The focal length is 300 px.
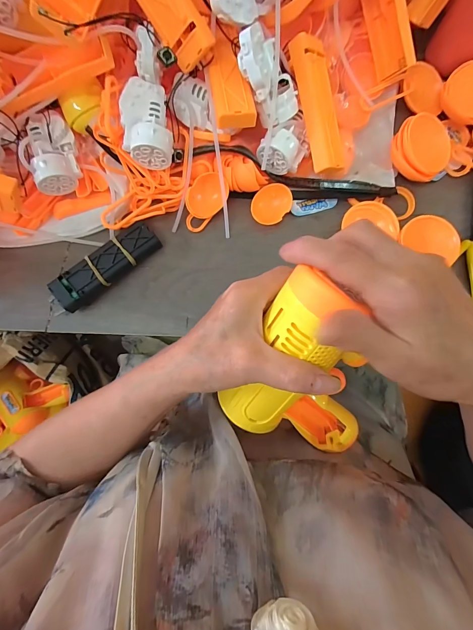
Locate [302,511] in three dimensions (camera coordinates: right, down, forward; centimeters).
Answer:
(3.9, 11.8, 18.1)

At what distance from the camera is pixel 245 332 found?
192mm

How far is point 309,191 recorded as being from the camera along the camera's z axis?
31.0 centimetres

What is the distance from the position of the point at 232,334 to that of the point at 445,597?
6.66 inches

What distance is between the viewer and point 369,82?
0.995 ft

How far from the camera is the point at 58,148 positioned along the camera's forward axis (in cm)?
28.1

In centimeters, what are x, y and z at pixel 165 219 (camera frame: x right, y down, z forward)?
(-7.3, -9.9, 31.3)

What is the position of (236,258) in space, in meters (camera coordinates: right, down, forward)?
(0.000, -0.058, 0.310)

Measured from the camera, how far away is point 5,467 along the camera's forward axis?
0.229 m

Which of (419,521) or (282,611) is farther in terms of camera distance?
(419,521)

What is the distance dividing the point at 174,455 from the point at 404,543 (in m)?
0.146

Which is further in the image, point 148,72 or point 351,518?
point 148,72

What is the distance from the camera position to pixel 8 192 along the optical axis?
26.0 cm

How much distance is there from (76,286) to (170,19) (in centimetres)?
22.7

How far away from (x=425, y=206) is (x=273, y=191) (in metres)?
0.158

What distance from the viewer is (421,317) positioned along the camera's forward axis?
14.8 centimetres

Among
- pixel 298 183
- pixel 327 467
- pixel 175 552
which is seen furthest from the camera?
pixel 298 183

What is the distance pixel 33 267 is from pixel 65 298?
6.3 cm

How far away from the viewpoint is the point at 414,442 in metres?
0.542

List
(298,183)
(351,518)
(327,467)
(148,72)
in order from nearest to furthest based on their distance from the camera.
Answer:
(351,518), (327,467), (148,72), (298,183)

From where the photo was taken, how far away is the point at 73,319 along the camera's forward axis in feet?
0.994

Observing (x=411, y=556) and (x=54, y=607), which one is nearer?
(x=54, y=607)

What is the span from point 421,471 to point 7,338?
0.697 m
